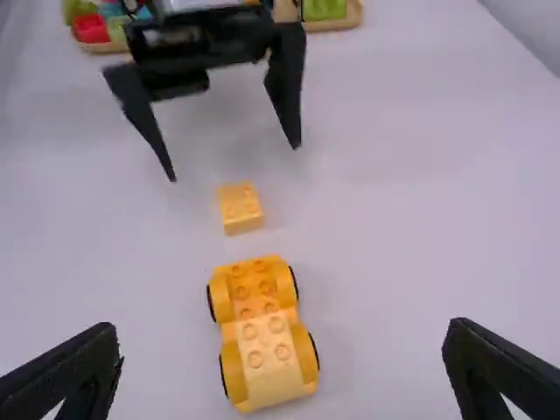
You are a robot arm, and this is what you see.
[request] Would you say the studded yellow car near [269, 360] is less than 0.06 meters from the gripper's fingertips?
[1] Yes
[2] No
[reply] 2
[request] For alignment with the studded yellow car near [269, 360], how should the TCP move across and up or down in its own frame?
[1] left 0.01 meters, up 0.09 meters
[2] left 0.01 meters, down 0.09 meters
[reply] 2
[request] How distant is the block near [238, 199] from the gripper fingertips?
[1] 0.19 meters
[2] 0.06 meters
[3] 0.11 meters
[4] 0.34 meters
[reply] 1
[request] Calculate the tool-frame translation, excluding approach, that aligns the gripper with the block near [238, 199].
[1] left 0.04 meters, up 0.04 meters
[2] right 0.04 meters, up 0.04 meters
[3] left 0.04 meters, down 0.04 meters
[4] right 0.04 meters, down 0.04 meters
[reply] 3
